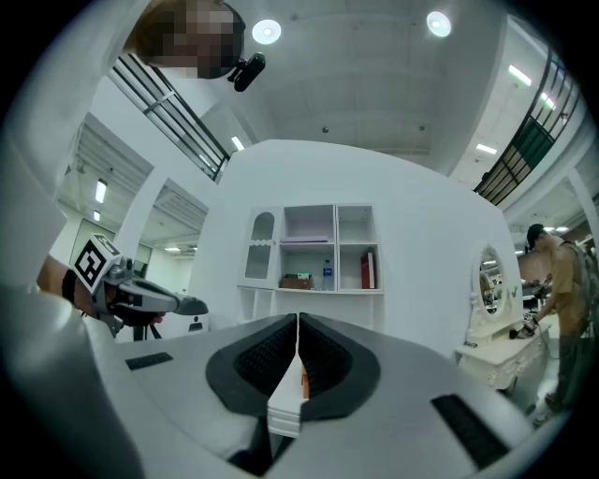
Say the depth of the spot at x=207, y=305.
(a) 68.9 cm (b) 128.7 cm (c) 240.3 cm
b
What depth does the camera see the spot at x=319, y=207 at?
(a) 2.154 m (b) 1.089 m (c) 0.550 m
b
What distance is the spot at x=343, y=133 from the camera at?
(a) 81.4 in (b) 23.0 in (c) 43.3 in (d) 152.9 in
d
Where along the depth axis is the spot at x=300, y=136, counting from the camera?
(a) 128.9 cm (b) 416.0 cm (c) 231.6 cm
b
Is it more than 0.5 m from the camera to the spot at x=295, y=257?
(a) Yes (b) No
a
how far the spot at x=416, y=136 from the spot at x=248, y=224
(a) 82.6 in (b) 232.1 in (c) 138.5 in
b
